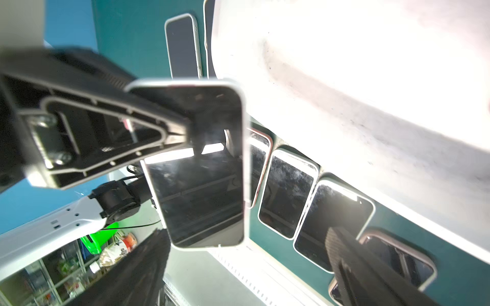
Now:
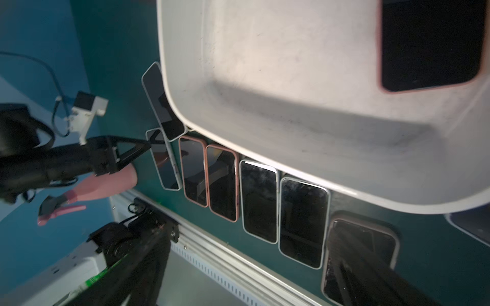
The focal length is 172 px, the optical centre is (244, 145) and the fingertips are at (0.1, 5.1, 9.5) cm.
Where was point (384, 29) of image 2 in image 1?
out of view
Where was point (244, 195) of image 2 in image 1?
[268, 186]
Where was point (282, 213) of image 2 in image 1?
[309, 214]
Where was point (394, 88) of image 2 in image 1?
out of view
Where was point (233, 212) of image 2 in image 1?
[250, 199]
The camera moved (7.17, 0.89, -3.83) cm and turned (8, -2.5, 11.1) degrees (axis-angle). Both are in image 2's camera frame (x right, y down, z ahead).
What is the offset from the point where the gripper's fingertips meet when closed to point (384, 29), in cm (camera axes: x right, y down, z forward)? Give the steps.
Same point in image 1: out of view, so can't triangulate
Estimated depth ≈ 17.0 cm
Right of the camera ≈ 13.9 cm
Down from the camera ≈ -10.7 cm
Offset = (right, down, depth) - fingertips = (13.9, -10.7, 17.0) - (0.1, 5.1, 9.5) = (13.8, -15.8, 7.5) cm
Between the fingers? no
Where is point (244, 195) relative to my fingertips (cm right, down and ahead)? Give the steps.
Same point in image 1: (268, 186)
Lens distortion: small
Without the rotation = (268, 186) rotated by (-8, 2.5, -11.1) degrees = (287, 206)
Disparity in x = 287 - 244 = 43 px
Pixels from centre = 287 - 244 = 43 px
Depth = (focal length · move right - pixels from centre · move ahead) / disparity = (172 · 7.17 - 43 · (-3.83)) / 43 = (1233.24 - (-164.69)) / 43 = 1397.93 / 43 = 32.5 cm
Right of the camera ≈ 0.0 cm
Down from the camera ≈ 8.8 cm
Offset = (right, down, depth) - fingertips = (0.0, 8.8, 32.5) - (0.1, 5.1, 9.5) = (-0.1, 3.7, 23.0) cm
Between the fingers? no
